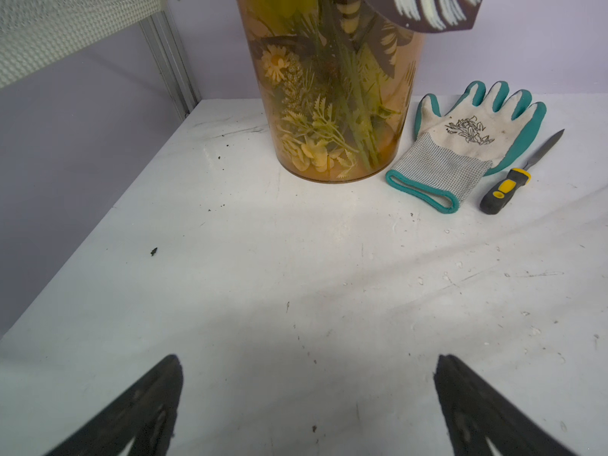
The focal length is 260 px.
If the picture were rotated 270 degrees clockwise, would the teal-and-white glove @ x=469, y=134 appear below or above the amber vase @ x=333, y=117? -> above
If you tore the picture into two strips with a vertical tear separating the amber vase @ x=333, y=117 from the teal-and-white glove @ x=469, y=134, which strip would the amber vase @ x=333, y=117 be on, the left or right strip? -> left
